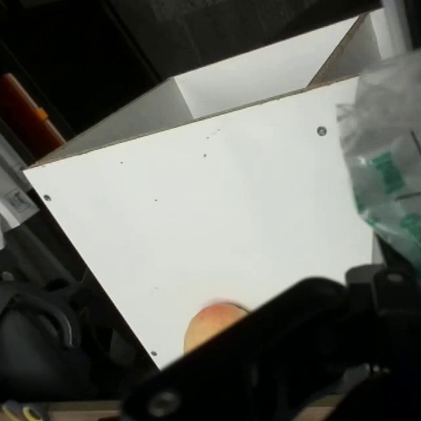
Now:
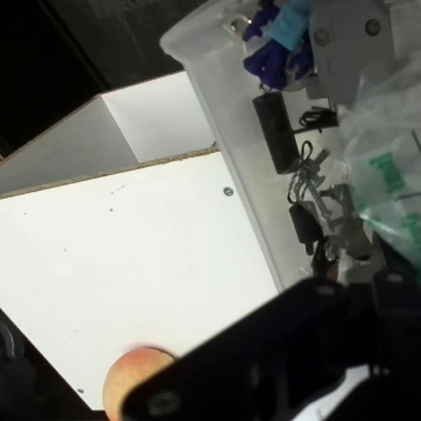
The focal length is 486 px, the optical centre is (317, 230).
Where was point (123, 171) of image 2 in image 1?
[219, 114]
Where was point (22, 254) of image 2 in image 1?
[113, 206]
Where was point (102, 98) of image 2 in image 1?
[174, 79]
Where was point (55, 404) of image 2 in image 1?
[108, 394]
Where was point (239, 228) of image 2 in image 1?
[328, 170]
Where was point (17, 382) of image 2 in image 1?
[74, 370]
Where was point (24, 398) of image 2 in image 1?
[80, 387]
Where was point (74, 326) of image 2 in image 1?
[156, 281]
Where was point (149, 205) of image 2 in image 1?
[241, 149]
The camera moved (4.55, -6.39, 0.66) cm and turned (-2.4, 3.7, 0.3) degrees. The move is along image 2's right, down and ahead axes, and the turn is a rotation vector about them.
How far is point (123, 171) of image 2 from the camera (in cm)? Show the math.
Match in image 1: (219, 114)
Lens distortion: small
With the camera's turn undone = (219, 114) rotated by (2.4, -3.7, -0.3) degrees = (184, 91)
Shift in y = 91 − 171 = -80 px
Pixels from centre = 91 − 230 = -139 px
Depth = (focal length × move down − pixels from centre × move ahead) / shift = (486 × (-6.39) − (-139) × 0.66) / (-80) = (-3105.54 − (-91.74)) / (-80) = -3013.8 / (-80) = 37.7 cm
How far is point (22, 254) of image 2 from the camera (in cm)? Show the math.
Match in image 1: (113, 206)
Lens distortion: small
With the camera's turn undone = (113, 206) rotated by (2.4, -3.7, -0.3) degrees = (74, 186)
Shift in y = 186 − 254 = -68 px
Pixels from centre = 186 − 230 = -44 px
Depth = (focal length × move down − pixels from centre × move ahead) / shift = (486 × (-6.39) − (-44) × 0.66) / (-68) = (-3105.54 − (-29.04)) / (-68) = -3076.5 / (-68) = 45.2 cm
